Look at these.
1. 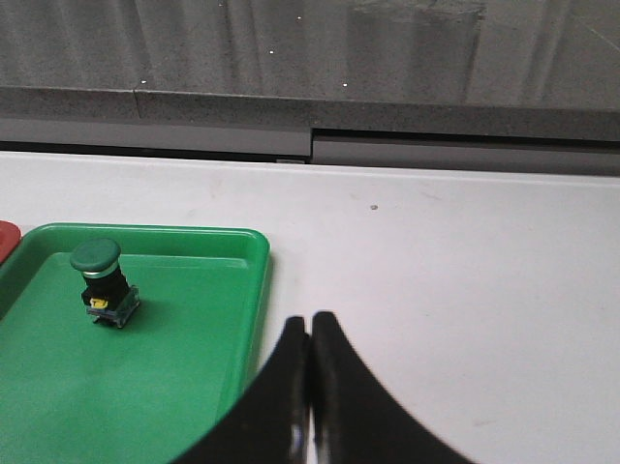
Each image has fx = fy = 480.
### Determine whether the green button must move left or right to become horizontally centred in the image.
right

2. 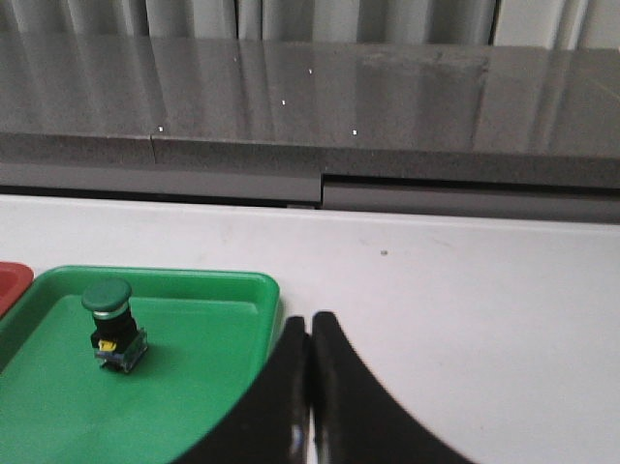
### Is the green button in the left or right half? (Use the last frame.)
left

